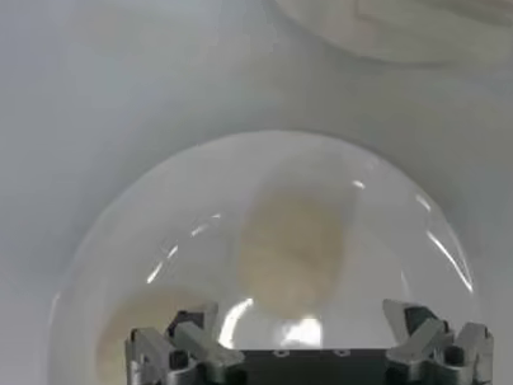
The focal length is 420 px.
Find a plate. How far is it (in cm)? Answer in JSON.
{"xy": [161, 247], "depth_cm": 28.9}
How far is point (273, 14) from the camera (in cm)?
30.1
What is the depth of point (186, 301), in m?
0.292
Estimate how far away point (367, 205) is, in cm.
30.3
